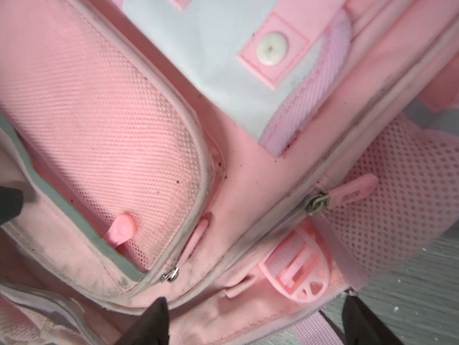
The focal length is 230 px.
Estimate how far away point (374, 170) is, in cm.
11.7
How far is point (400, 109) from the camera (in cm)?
10.6
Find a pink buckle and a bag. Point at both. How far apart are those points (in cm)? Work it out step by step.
Pink buckle: at (294, 267), depth ≈ 12.8 cm
Bag: at (174, 179), depth ≈ 11.9 cm
Difference in the image plane ≈ 7.7 cm
Depth difference = 12.8 − 11.9 = 0.9 cm
Distance = √(difference in the image plane² + depth difference²) = √(7.7² + 0.9²) = 7.8 cm
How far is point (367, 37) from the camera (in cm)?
9.2
